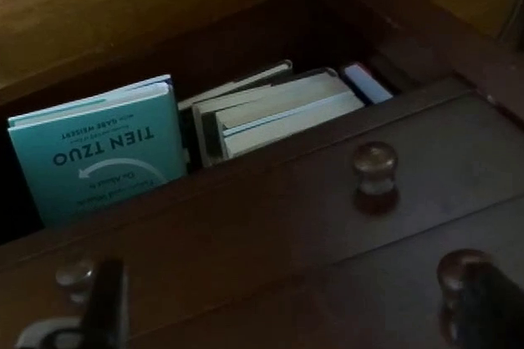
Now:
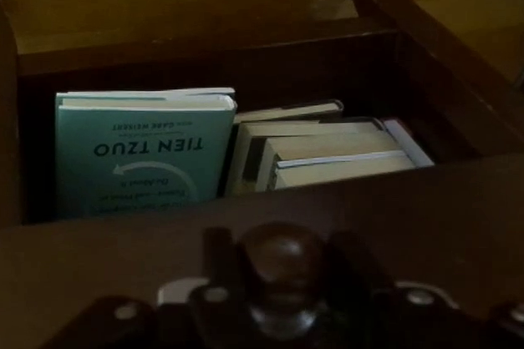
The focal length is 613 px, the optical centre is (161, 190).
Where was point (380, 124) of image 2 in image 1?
[334, 72]
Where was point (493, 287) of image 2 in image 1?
moved
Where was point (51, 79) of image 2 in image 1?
[7, 108]
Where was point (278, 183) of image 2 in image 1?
[227, 151]
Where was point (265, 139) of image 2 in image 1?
[214, 114]
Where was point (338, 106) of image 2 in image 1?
[288, 65]
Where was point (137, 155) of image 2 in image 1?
[94, 156]
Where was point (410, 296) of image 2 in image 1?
on the gripper
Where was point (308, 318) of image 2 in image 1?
moved
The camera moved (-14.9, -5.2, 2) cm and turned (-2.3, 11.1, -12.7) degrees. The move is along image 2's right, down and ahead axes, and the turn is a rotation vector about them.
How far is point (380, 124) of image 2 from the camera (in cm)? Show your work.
In image 1: (334, 72)
Lens distortion: small
Without the rotation = (334, 72) rotated by (2.3, -11.1, 12.7) degrees = (236, 78)
Disparity in x = 236 − 380 = -144 px
Pixels from centre = 236 − 161 = 75 px
Depth = (focal length × move right − pixels from centre × move ahead) / disparity = (613 × (-14.9) − 75 × 2) / (-144) = (-9133.7 − 150) / (-144) = -9283.7 / (-144) = 64.5 cm
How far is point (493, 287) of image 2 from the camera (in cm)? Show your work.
In image 1: it moved, so can't triangulate
Estimated depth ≈ 18.1 cm
